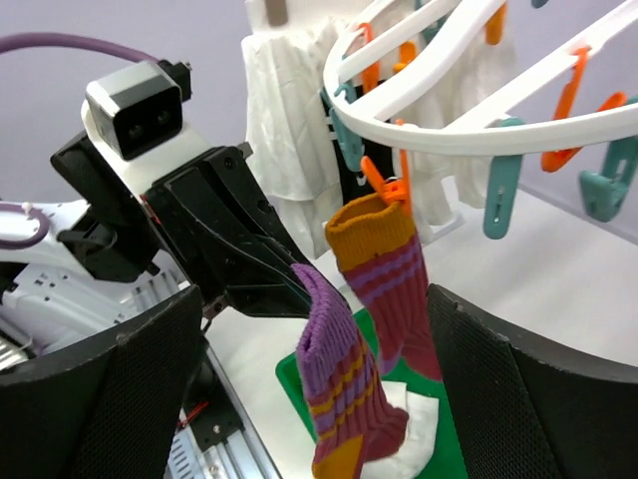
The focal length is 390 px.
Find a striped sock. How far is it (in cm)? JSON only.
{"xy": [334, 390], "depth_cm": 19.0}
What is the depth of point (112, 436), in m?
0.084
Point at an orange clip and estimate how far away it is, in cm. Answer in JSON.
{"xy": [384, 184], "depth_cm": 26.7}
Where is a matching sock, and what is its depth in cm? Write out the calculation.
Location: (384, 263)
Edges: (363, 303), (427, 277)
Apparent size = √((427 − 363)² + (303 − 277)²) = 69 px
True size ≈ 5.2 cm
Depth = focal length × true size / apparent size = 390 × 5.2 / 69 = 29.4 cm
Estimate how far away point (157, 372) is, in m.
0.107
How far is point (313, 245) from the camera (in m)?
0.529
